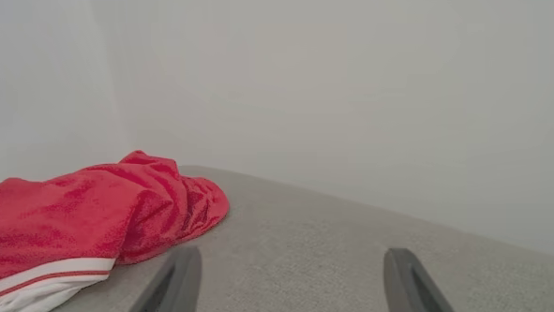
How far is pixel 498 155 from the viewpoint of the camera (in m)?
0.526

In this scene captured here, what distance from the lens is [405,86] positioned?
56.6 centimetres

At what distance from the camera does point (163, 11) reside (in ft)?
2.623

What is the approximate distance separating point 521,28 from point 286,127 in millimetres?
350

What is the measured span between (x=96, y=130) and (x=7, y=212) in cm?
67.8

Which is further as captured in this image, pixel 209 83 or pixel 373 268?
pixel 209 83

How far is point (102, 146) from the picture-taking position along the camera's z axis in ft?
3.422

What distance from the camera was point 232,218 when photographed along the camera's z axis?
18.66 inches

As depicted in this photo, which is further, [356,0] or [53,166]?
[53,166]

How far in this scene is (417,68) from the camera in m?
0.549

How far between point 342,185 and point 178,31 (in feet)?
1.250

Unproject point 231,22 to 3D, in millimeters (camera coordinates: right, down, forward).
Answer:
(-69, -199, 709)

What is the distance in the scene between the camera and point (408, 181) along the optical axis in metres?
0.611

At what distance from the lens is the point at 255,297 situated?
35.1 centimetres

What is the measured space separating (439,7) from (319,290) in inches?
13.41

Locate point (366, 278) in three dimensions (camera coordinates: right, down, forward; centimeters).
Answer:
(7.0, 9.8, 36.2)
